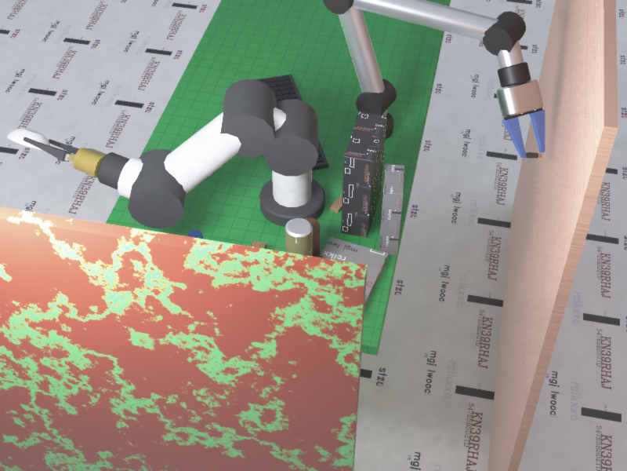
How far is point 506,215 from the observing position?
3.32 metres

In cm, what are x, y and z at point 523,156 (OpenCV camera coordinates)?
(45.3, -17.0, 208.5)

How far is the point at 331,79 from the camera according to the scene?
8.047 ft

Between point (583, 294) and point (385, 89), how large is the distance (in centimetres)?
121.5

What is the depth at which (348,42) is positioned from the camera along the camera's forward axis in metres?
2.15

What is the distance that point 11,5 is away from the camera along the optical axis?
166.87 inches

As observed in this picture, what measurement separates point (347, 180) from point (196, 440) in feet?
2.16

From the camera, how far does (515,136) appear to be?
207.5 centimetres

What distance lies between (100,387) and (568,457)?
160.1cm

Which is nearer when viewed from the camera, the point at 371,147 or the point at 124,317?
the point at 124,317

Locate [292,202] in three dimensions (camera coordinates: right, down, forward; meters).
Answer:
(-0.044, -0.071, 2.059)

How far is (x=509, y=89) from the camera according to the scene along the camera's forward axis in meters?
2.05

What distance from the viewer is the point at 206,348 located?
1.35 meters

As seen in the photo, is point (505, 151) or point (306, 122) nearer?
point (306, 122)

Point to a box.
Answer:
[391, 209]

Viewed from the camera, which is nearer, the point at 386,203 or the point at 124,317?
the point at 124,317

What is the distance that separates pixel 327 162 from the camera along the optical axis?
220.6cm

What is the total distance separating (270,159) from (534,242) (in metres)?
0.69
